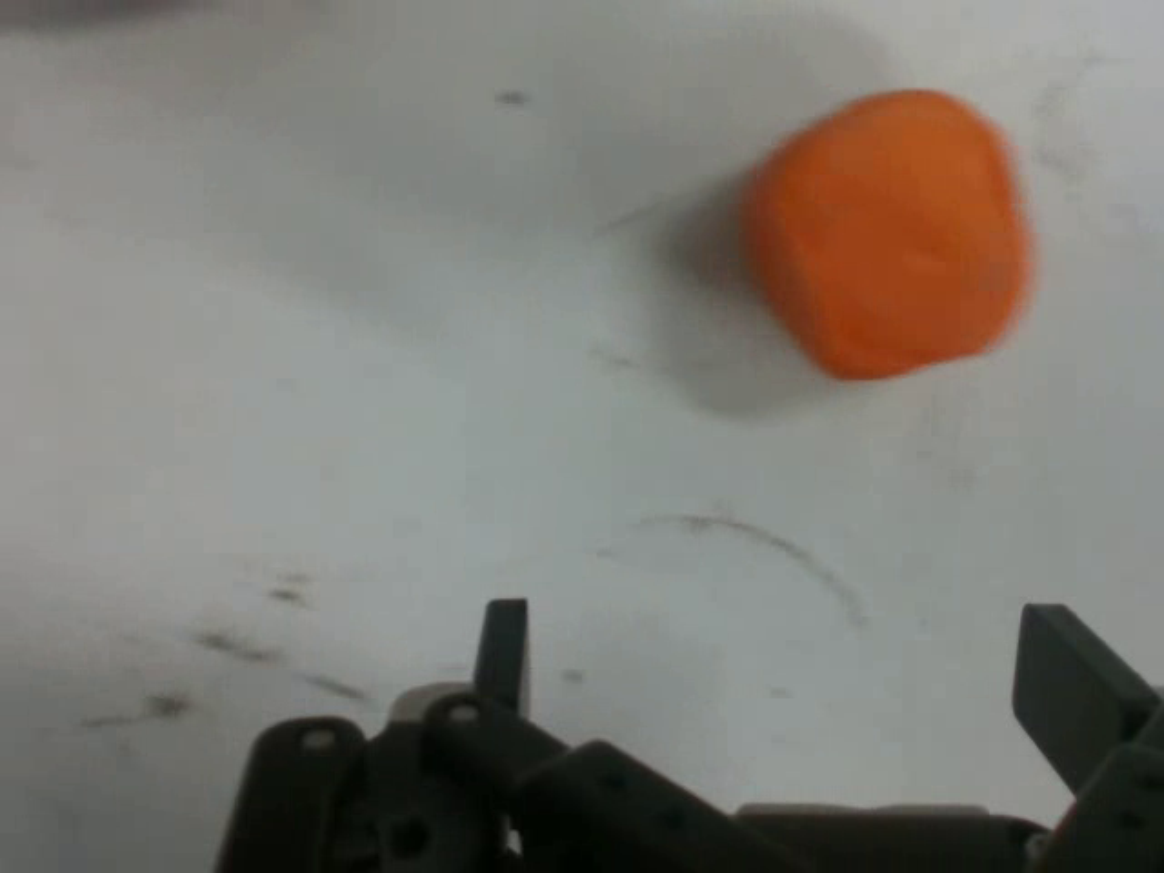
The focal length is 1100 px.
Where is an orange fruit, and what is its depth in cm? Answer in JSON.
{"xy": [892, 228], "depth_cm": 23.8}
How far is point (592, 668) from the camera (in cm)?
31.0
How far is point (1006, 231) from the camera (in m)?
0.24
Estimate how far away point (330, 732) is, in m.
0.12
